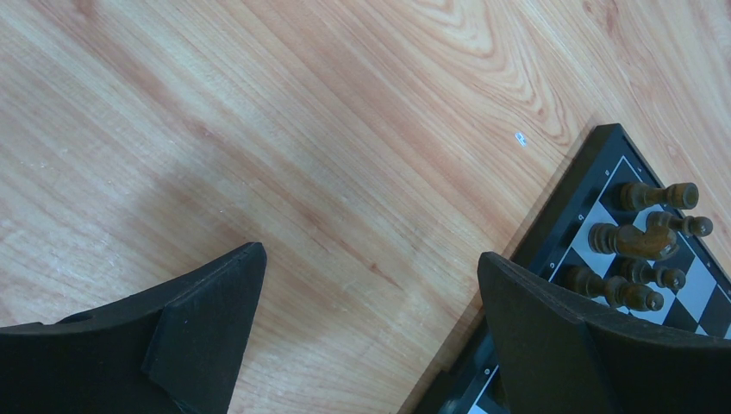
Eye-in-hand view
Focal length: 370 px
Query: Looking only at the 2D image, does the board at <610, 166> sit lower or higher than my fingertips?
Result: higher
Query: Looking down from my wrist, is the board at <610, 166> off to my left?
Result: no
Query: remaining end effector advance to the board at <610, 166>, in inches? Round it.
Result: 3
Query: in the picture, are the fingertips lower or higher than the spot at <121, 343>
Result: higher
